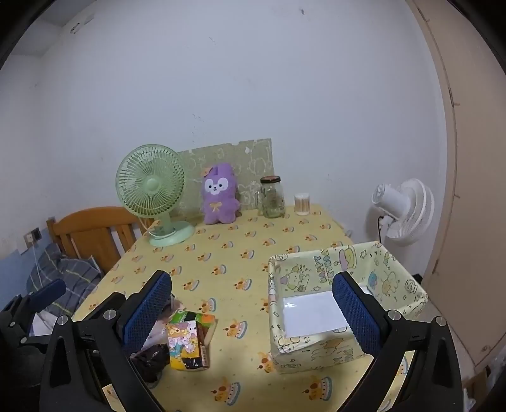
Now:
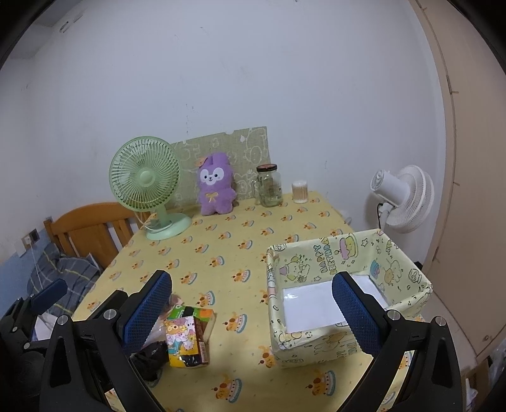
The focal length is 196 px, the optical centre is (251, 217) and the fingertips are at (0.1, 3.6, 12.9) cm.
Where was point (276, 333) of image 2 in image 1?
[276, 337]
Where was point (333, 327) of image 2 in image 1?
[330, 333]
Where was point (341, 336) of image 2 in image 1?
[338, 342]
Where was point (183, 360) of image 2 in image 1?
[184, 363]
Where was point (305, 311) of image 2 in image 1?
[304, 317]
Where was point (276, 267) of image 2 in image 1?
[277, 276]
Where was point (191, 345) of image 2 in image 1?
[192, 348]
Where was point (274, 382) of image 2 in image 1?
[272, 386]
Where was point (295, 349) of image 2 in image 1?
[293, 353]
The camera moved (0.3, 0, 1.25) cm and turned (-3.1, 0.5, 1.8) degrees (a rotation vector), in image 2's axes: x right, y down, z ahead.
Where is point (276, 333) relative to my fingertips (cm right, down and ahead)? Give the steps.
Same point in image 1: (276, 337)
Lens distortion: too large to triangulate
Depth ≈ 15.3 cm
Right of the camera ≈ 2.3 cm
Down from the camera ≈ 10.5 cm
From the fingertips = (right, down, depth) - fingertips = (2.3, 10.5, 15.3) - (0.1, 3.6, 12.9) = (2.2, 6.9, 2.4) cm
Would closing now pinch that exact spot? no
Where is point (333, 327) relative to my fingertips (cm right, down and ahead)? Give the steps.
Same point in image 1: (330, 333)
Lens distortion: too large to triangulate
Depth ≈ 14.3 cm
Right of the camera ≈ 7.4 cm
Down from the camera ≈ 9.8 cm
From the fingertips = (right, down, depth) - fingertips = (7.4, 9.8, 14.3) - (0.1, 3.6, 12.9) = (7.3, 6.2, 1.4) cm
Would closing now pinch that exact spot? no
